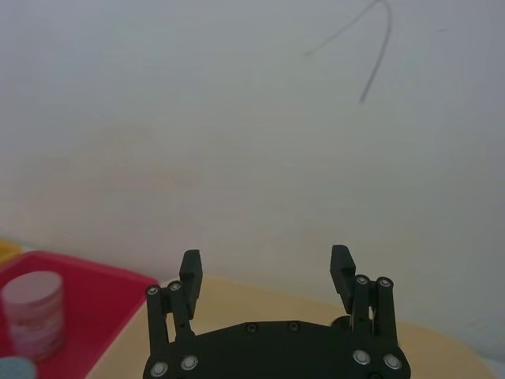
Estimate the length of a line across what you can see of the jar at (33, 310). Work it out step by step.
Actual span ≈ 9.1 cm
Edges: (31, 272), (37, 361)
Apparent span = √((37 − 31)² + (361 − 272)²) = 89 px
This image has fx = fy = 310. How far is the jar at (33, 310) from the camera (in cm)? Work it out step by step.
Depth = focal length × actual span / apparent span = 310 × 9.1 / 89 = 31.7 cm
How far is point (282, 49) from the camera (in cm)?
34.5
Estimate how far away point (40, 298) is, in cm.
29.6
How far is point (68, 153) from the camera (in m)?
0.443
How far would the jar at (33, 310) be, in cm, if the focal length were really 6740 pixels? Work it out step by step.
Depth = focal length × actual span / apparent span = 6740 × 9.1 / 89 = 689.1 cm
